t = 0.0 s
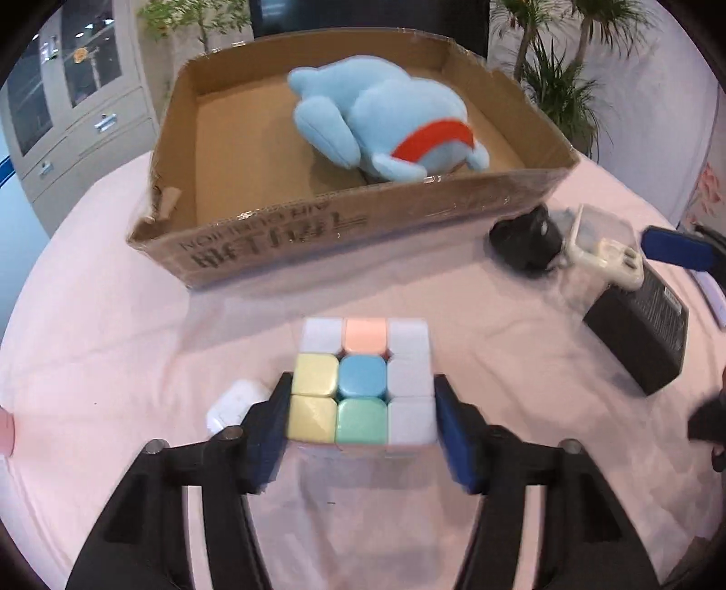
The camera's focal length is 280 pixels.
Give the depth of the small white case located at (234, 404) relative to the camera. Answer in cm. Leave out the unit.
14.2
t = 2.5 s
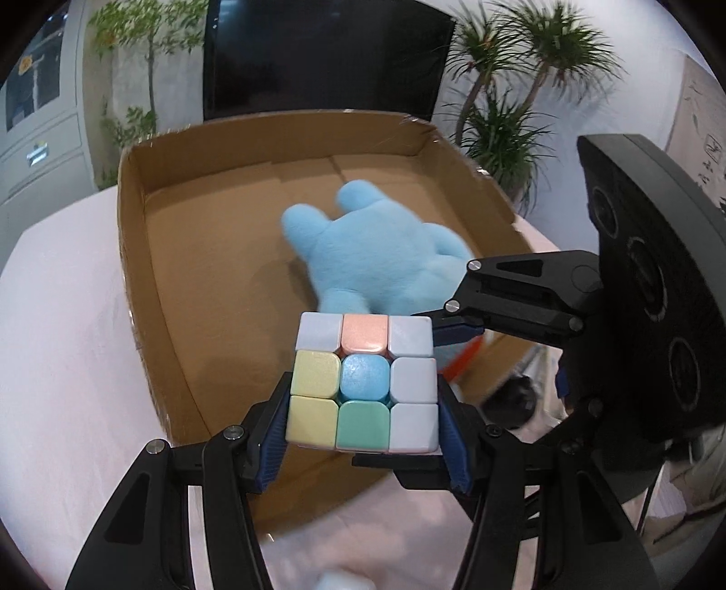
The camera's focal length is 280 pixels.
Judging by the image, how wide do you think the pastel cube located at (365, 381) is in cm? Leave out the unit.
1.9
